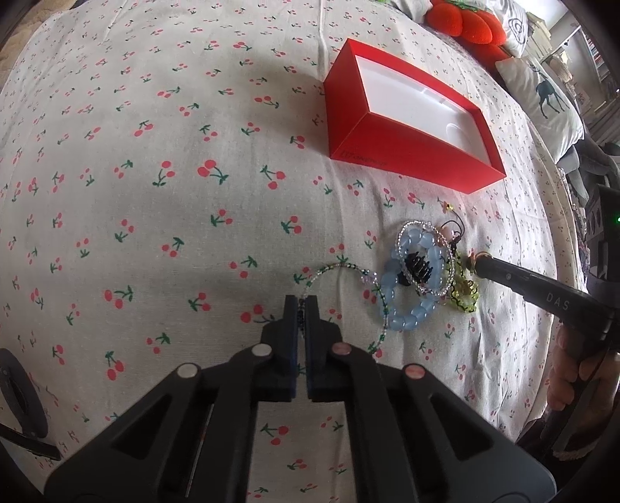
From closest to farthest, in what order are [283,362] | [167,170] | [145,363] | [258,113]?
[283,362] → [145,363] → [167,170] → [258,113]

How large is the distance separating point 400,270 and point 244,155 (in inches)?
5.12

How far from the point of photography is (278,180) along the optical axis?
14.2cm

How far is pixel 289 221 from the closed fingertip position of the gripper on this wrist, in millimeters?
49

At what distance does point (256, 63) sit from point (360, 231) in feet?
0.564

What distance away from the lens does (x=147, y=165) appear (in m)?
0.118

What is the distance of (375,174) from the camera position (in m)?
0.174

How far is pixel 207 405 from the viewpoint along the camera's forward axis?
0.062m

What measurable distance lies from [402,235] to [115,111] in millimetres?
242

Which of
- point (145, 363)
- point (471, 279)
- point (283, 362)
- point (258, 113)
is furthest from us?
point (471, 279)

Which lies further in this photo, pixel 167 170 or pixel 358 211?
pixel 358 211

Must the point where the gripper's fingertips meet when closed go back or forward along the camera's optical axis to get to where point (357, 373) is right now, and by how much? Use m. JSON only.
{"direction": "back", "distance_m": 0.065}

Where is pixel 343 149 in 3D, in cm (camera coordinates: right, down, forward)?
(3.1, -6.6, 15.7)

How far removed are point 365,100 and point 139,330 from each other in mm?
181

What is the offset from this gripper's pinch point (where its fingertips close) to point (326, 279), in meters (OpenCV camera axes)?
(0.016, -0.014, 0.008)

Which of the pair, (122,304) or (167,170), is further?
(167,170)

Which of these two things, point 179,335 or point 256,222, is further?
point 256,222

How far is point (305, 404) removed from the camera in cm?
11.2

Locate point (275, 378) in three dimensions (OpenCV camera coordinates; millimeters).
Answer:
(-8, 44, 69)

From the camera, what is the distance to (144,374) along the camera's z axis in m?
0.093

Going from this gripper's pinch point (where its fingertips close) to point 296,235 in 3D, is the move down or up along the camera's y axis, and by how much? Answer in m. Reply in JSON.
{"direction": "up", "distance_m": 0.039}

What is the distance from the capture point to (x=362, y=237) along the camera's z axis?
155 mm

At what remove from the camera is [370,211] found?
16.3 cm

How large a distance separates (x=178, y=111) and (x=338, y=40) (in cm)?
22.8

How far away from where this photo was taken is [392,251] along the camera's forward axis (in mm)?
162

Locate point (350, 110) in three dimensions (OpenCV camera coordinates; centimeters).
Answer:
(3.4, -8.7, 13.7)

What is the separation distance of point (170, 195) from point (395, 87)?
0.647 ft
